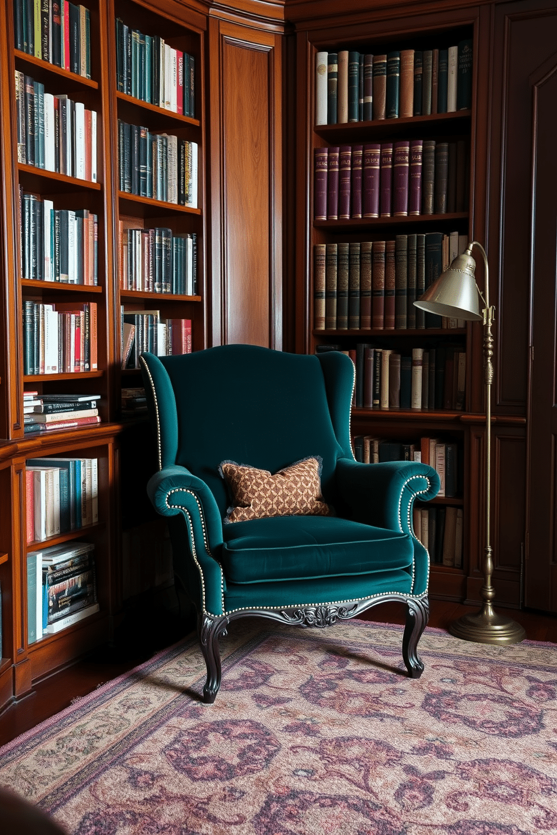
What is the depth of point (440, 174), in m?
3.566
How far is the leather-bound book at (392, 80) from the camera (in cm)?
359.0
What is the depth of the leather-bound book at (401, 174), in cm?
361.3
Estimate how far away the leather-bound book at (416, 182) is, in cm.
360.0
